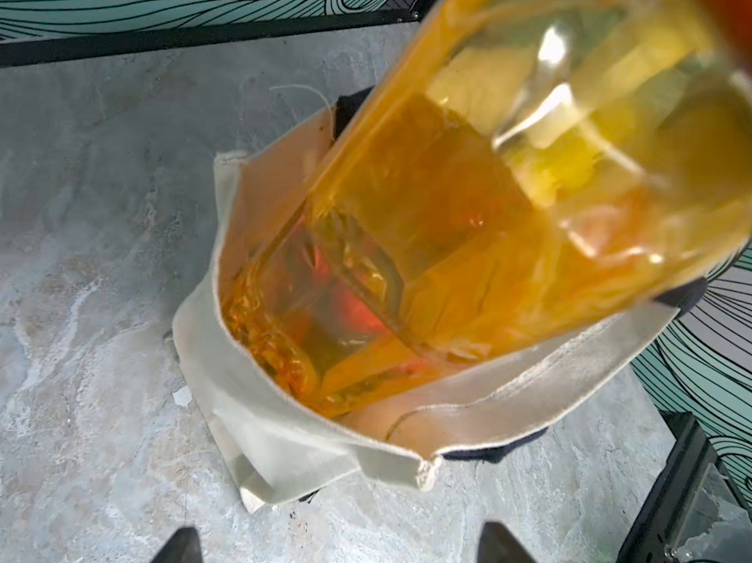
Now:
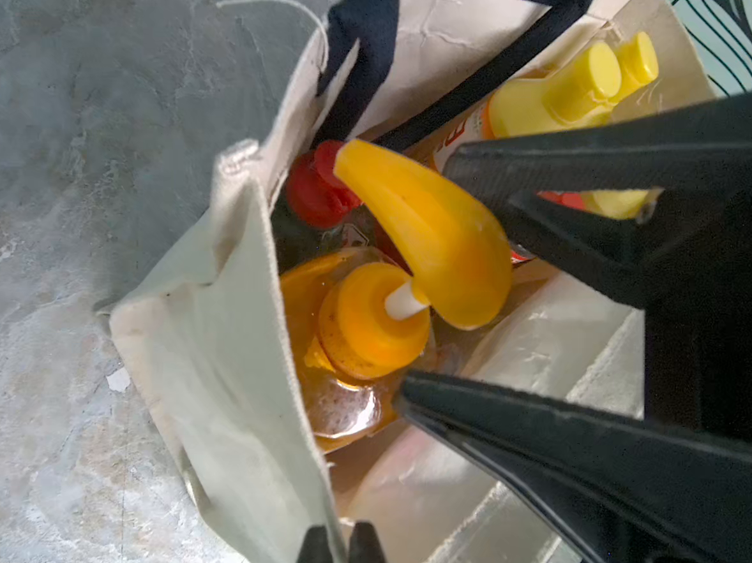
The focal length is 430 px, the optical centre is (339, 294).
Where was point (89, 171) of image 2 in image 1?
[159, 219]
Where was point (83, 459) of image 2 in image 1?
[153, 464]
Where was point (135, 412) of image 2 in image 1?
[196, 424]
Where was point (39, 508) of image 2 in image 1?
[116, 506]
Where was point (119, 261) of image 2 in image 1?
[183, 294]
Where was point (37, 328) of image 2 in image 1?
[117, 350]
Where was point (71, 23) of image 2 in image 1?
[146, 101]
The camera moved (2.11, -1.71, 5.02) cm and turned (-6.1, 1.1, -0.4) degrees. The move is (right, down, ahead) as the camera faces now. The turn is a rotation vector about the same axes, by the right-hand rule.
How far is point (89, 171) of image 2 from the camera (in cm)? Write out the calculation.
Same point in image 1: (159, 219)
Lens distortion: small
Without the rotation = (159, 219) rotated by (6.1, -1.1, 0.4) degrees = (145, 169)
Parallax in x = 145 - 89 = 56 px
Pixels from centre = 145 - 339 = -194 px
Depth = (focal length * move right - pixels from centre * move ahead) / parallax = (430 * 2.11 - (-194) * 5.02) / 56 = (907.3 - (-973.88)) / 56 = 1881.18 / 56 = 33.6 cm
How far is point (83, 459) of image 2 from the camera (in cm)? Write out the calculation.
Same point in image 1: (153, 464)
Lens distortion: small, but non-square pixels can throw off triangulation
Depth by eye ≈ 28.3 cm
